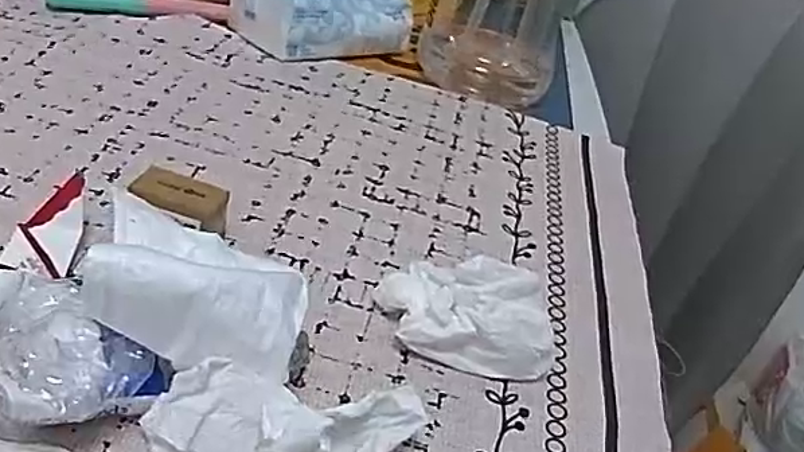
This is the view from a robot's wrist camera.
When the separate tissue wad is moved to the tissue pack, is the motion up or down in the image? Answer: up
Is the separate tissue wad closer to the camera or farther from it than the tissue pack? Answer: closer
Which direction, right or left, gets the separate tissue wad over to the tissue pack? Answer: left
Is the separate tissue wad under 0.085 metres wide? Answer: Yes
